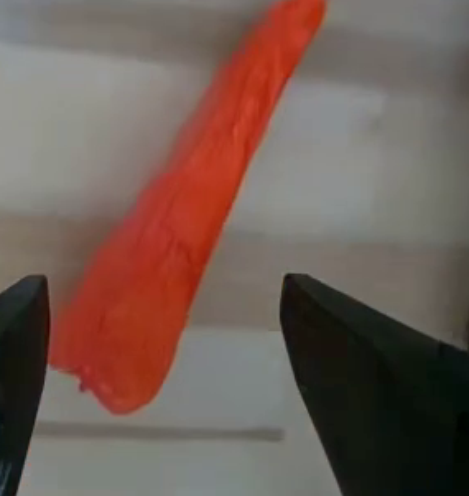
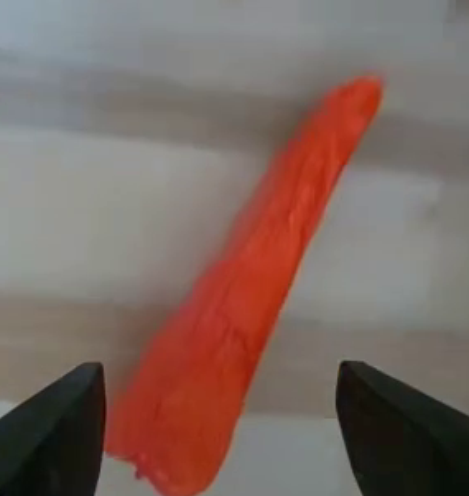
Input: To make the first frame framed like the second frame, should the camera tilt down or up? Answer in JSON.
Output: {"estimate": "up"}
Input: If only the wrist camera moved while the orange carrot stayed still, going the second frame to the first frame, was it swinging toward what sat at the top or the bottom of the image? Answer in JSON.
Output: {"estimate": "the bottom"}
